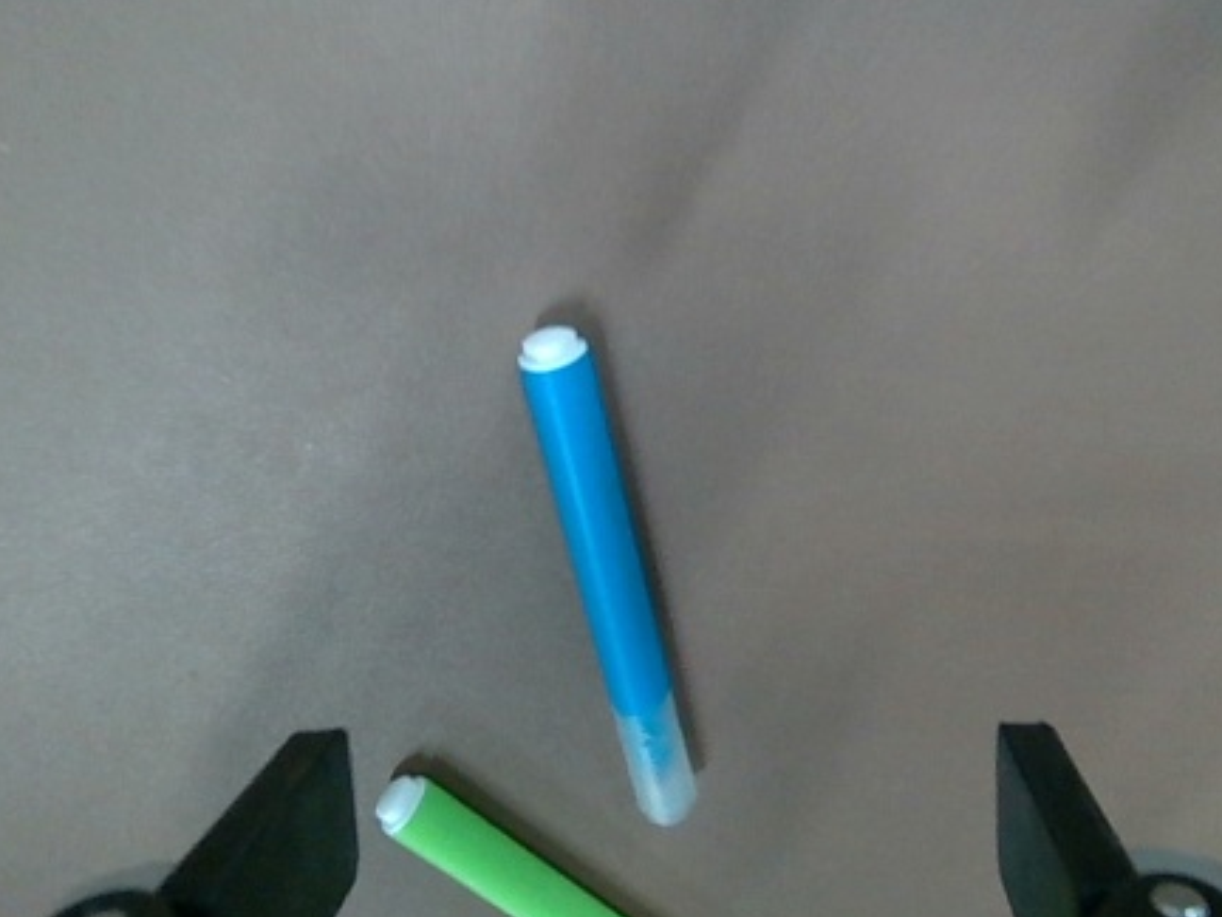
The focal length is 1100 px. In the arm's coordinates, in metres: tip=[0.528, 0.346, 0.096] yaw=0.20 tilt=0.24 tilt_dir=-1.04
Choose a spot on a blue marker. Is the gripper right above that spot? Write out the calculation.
Blue marker: at (561, 386)
Spot straight below the gripper: (662, 458)
Gap right in the image ≈ -0.021 m
Gap up in the image ≈ 0.025 m
Image right, in the arm's axes = (cos(yaw), sin(yaw)) = (cos(0.20), sin(0.20)) = (0.980, 0.199)
Image up, in the arm's axes = (-sin(yaw), cos(yaw)) = (-0.199, 0.980)
Move = gap right × image right + gap up × image up = -0.021 × (0.980, 0.199) + 0.025 × (-0.199, 0.980) = (-0.026, 0.020) m
New position = tip + move = (0.528, 0.346) + (-0.026, 0.020) = (0.502, 0.366) m
Distance to move = √((-0.026)² + 0.020²) = 0.033 m
Lined up (within 0.02 m)? 0.033 ≥ 0.02, so no
